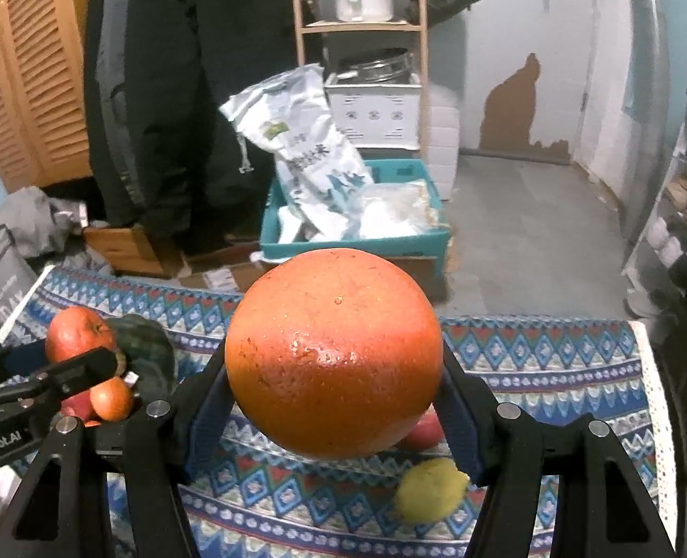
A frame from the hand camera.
Can you tell how much farther the camera is from the spot at pixel (x=185, y=165) than from the spot at pixel (x=553, y=386)? 11.4 in
distance the grapefruit at (x=334, y=353) and the spot at pixel (x=367, y=228) 21.7 in
Which is the far one, the grapefruit at (x=334, y=353) or the spot at pixel (x=430, y=531)? The spot at pixel (x=430, y=531)
What's the spatial distance between the spot at pixel (x=424, y=89) and the spot at pixel (x=430, y=531)? 31.6 in
Please tell me the depth of the spot at pixel (x=424, y=89) as seen from the camera. 25.9 in
Camera-to-spot at pixel (x=367, y=228) range? 24.4 in
am i right that the spot at pixel (x=372, y=14) is further from camera than the spot at pixel (x=392, y=420)
Yes or no? Yes
Estimate the distance that separates the spot at pixel (x=553, y=386) and the spot at pixel (x=392, y=420). 15.2 in
